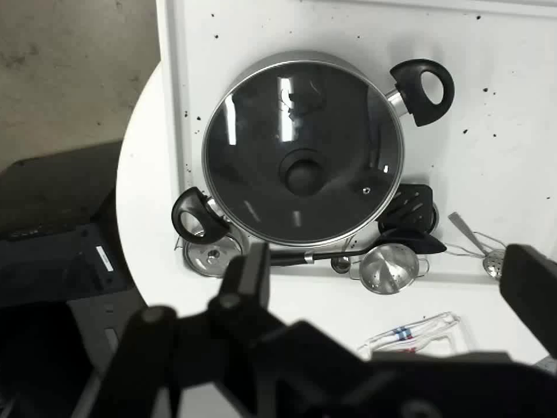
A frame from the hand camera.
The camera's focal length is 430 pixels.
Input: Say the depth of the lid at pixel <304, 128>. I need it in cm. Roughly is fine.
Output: 51 cm
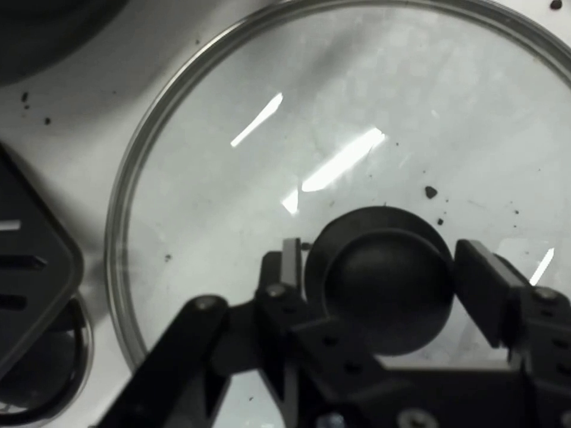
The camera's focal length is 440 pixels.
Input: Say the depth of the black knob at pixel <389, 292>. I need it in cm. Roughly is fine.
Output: 15 cm
